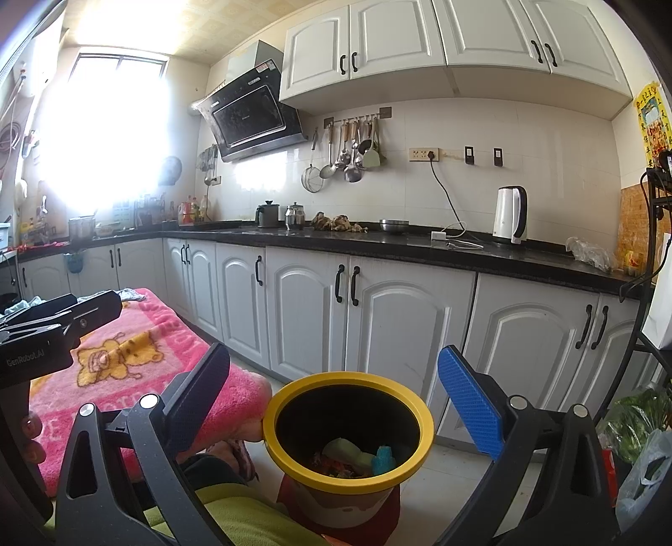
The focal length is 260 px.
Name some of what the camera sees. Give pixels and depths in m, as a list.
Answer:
- yellow-rimmed bin [349,483]: 0.236 m

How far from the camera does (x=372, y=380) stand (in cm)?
47.2

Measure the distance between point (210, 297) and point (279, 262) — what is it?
0.647 m

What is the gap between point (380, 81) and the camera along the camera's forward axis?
0.927 m

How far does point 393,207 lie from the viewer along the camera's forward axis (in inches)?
49.66

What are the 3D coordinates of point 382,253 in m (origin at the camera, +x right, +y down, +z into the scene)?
(0.139, -0.064, 0.732)

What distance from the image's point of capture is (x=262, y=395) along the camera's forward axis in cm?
35.7

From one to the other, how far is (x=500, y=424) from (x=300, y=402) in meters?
0.434

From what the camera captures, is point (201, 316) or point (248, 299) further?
point (201, 316)

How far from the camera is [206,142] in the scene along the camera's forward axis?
2116 millimetres

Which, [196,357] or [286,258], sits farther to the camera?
[286,258]

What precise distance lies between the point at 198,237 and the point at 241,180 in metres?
0.782

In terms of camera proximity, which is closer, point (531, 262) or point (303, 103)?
point (531, 262)

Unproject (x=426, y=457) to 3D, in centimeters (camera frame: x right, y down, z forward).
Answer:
(12.9, 25.4, 27.8)

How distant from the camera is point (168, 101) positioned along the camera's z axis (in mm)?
1771

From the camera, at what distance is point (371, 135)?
122.4 cm

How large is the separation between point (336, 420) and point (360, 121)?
1419 mm

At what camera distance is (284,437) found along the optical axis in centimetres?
37.8
